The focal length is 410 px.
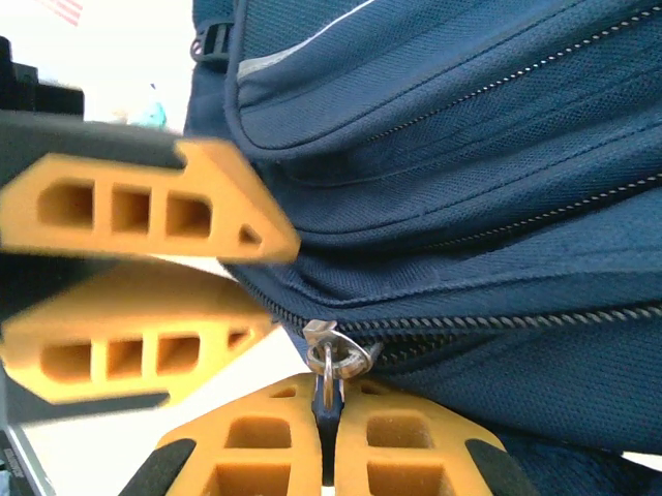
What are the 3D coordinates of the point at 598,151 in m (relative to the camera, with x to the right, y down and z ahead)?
(0.056, -0.020, 0.084)

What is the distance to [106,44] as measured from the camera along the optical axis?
0.474m

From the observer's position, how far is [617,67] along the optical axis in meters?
0.083

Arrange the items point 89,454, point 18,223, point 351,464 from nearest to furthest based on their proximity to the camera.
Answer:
point 351,464
point 18,223
point 89,454

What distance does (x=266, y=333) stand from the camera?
106mm

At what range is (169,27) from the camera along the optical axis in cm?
39.4

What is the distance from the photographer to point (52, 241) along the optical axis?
0.083m

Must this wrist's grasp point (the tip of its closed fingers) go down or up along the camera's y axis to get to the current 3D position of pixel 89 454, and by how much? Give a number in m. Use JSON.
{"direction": "down", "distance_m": 0.137}

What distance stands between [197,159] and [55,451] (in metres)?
0.405

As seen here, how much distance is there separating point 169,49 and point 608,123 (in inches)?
15.78

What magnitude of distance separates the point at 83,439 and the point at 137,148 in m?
0.357

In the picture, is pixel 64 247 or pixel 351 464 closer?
pixel 351 464

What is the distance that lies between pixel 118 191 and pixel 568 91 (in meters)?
0.100

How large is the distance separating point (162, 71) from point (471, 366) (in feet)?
1.308

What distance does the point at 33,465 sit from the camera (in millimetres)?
382

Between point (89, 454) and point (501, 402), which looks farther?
point (89, 454)

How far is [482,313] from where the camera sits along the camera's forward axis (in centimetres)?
8.1

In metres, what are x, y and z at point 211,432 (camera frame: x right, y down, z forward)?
(-0.019, 0.030, 0.066)

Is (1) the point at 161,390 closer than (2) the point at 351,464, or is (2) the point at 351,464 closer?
(2) the point at 351,464

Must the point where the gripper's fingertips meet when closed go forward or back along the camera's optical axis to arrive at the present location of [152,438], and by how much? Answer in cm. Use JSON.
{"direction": "forward", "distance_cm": 19.4}

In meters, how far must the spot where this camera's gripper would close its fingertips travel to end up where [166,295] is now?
0.049

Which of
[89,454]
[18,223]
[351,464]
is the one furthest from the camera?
[89,454]

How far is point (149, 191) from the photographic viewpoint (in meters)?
0.087

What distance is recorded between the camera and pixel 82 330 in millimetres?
90

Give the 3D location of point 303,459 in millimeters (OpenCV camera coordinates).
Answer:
(-4, 31, 58)

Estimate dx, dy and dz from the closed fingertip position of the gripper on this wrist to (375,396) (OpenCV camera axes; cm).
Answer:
(0.8, -0.5, -1.5)

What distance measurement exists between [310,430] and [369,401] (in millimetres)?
14
